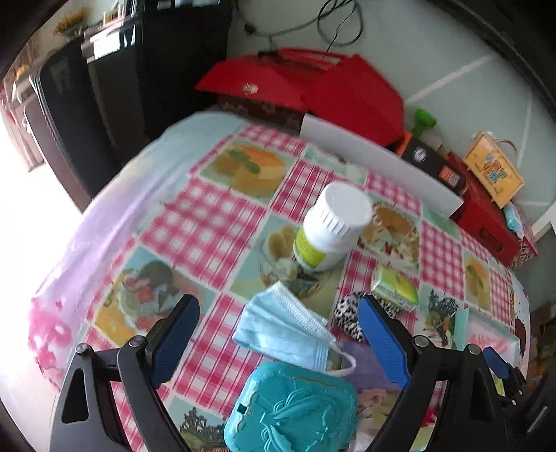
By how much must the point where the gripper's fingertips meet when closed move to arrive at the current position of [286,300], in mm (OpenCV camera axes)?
(10, 25, 72)

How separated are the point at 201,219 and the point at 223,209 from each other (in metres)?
0.033

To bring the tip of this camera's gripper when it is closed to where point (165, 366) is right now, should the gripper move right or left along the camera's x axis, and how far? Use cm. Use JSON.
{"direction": "left", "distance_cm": 4.3}

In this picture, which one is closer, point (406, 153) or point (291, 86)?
point (406, 153)

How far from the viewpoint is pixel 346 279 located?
0.251 meters

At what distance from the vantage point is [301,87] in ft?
1.266

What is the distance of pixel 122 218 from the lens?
0.232 metres

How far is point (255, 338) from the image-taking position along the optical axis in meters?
0.177

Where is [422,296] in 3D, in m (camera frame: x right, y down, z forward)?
(0.210, 0.082, 0.250)

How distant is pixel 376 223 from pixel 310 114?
0.267 m

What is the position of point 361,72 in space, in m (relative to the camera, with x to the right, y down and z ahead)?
(0.210, -0.413, 0.378)

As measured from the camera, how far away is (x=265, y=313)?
19.6cm

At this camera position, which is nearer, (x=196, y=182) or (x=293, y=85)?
(x=196, y=182)

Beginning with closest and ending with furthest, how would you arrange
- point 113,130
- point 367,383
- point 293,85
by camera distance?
point 367,383, point 293,85, point 113,130

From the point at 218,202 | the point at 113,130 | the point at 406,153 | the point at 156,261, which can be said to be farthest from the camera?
the point at 113,130

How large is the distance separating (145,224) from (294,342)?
222mm

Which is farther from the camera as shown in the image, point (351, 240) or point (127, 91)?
point (127, 91)

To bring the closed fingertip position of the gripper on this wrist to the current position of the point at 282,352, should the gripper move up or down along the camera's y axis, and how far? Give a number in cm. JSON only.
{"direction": "down", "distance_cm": 6.2}

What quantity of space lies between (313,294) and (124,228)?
250 millimetres

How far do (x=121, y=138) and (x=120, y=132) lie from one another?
0.96 inches

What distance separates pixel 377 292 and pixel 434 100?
63.8cm

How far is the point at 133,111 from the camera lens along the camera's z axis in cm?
45.3

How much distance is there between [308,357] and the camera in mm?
155

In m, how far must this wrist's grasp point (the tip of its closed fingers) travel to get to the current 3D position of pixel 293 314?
0.080

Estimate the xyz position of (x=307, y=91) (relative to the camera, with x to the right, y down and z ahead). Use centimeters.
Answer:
(6.1, -29.8, 35.3)

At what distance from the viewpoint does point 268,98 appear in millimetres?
397

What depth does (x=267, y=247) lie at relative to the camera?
0.255 metres
